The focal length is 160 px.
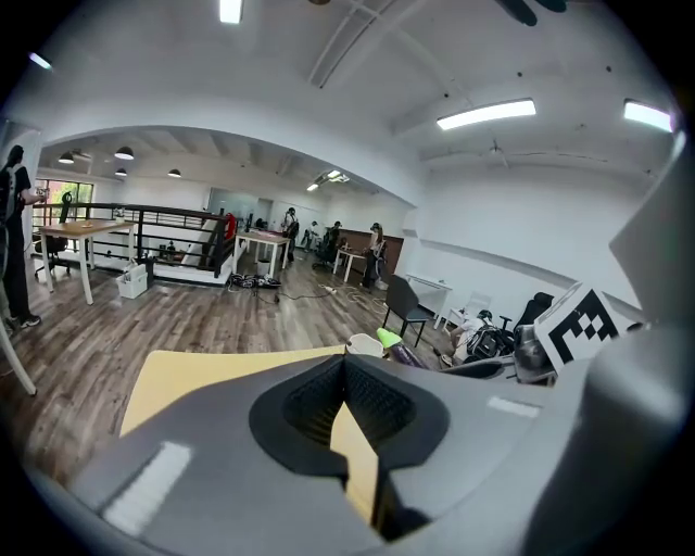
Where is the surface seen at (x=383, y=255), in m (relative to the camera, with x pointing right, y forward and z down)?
(0.978, 3.946, -0.491)

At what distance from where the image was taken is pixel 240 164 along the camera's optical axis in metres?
4.037

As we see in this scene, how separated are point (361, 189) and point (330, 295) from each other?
14.125 feet

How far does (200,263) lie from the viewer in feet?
6.904

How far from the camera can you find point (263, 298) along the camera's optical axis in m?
2.140

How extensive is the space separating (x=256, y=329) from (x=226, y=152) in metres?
5.643

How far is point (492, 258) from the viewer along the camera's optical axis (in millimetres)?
2328

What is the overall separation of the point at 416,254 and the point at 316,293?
8.145 feet

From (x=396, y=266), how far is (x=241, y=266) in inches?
144.33

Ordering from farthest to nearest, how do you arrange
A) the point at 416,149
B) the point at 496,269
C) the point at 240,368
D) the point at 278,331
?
1. the point at 416,149
2. the point at 496,269
3. the point at 278,331
4. the point at 240,368

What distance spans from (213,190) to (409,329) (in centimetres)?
657.4

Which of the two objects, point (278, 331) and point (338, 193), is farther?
point (338, 193)

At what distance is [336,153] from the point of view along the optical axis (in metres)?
2.269

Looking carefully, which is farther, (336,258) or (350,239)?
(350,239)

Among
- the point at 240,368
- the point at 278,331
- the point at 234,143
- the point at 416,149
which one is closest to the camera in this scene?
the point at 240,368

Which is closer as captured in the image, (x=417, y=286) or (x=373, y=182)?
(x=373, y=182)

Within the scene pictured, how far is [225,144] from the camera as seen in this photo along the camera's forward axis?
11.668ft

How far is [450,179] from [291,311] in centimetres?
398.7

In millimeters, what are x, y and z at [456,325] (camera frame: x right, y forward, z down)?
(2202, 2771, 974)

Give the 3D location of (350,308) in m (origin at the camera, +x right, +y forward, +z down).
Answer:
(0.098, 2.603, 0.538)

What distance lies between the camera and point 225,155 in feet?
12.298

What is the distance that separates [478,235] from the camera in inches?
97.13

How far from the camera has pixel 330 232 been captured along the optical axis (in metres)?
5.495
